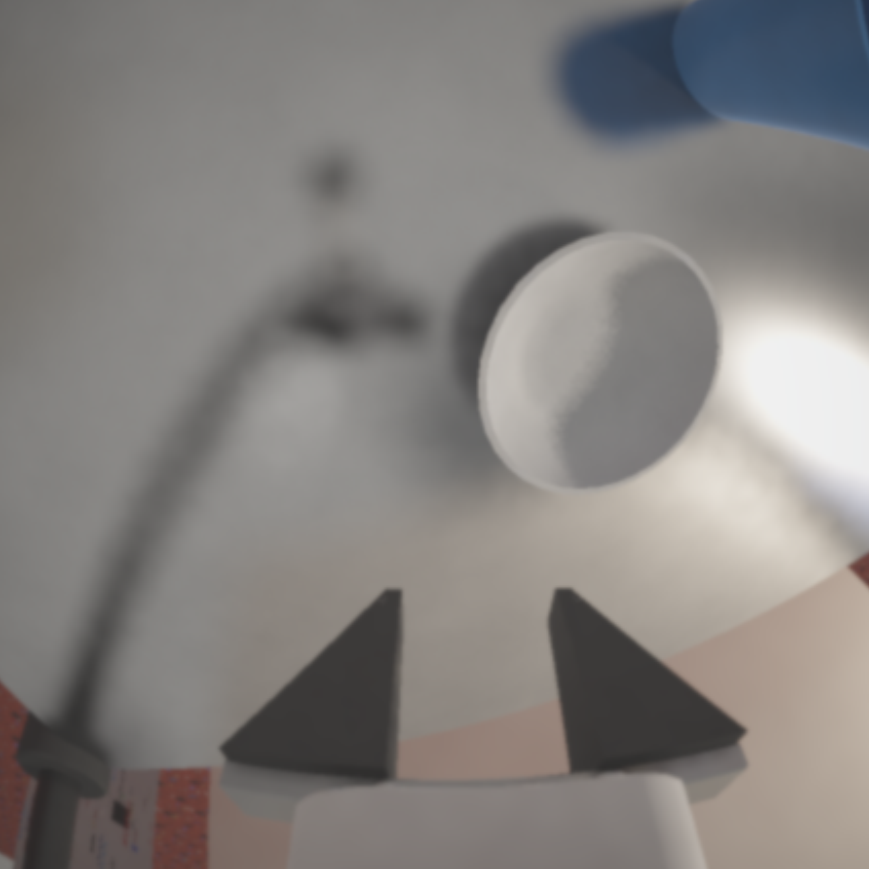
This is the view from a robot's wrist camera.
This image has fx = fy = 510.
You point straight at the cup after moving 10 cm right and 14 cm up.
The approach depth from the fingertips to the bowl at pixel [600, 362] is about 12 cm.
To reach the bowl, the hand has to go right.
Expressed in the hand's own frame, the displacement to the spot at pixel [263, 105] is 7 cm left, 12 cm up and 10 cm forward.
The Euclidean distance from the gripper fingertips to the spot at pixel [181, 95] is 19 cm.
